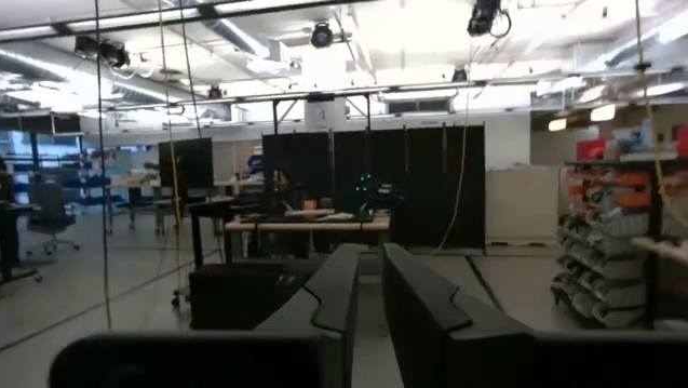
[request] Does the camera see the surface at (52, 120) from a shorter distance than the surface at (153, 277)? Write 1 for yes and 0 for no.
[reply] 0
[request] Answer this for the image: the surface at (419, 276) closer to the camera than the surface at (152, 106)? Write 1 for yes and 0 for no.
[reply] 1
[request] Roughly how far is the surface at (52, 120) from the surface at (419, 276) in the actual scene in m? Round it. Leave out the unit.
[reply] 6.2
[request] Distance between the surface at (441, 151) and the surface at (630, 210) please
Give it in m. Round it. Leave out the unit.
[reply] 2.9
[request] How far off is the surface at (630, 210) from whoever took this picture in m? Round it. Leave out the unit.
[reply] 2.4
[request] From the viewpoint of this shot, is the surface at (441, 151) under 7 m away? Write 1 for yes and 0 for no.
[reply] 1
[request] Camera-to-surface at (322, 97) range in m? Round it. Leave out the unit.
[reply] 4.9
